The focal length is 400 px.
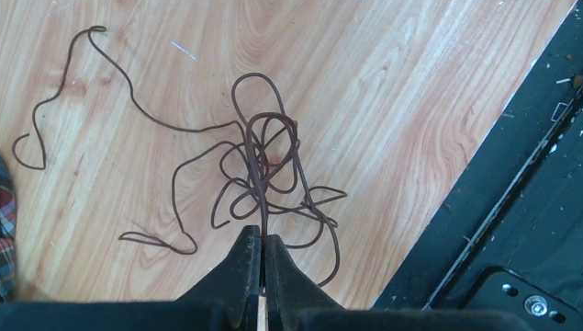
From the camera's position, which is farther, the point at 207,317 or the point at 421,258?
the point at 421,258

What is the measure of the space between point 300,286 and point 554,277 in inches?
10.13

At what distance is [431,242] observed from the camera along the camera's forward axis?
0.293 m

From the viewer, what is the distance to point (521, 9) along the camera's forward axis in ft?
0.859

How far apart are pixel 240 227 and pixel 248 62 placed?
11.9 centimetres

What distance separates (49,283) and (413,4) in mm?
354

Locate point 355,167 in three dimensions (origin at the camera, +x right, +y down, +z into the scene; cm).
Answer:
(4.4, 0.2, 28.2)

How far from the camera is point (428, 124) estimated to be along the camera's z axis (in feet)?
0.901

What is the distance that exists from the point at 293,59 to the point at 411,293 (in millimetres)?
194

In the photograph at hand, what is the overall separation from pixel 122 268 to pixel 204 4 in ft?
0.695

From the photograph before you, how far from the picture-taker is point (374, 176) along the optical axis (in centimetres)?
28.2

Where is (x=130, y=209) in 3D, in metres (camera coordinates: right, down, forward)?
(-0.127, 0.034, 0.302)

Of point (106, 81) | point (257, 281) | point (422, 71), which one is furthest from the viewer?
point (106, 81)

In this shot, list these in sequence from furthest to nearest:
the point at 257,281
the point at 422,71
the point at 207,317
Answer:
the point at 422,71
the point at 257,281
the point at 207,317

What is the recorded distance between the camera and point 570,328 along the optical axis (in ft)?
0.892

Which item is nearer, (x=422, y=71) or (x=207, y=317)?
(x=207, y=317)

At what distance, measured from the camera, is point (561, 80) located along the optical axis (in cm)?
28.2

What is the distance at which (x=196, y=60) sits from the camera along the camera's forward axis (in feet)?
0.935

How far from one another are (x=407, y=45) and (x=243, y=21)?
11.1cm

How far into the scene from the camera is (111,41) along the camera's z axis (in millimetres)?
290

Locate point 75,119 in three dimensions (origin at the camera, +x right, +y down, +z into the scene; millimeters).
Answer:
(-168, -36, 299)

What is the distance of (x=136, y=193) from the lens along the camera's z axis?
0.987 feet
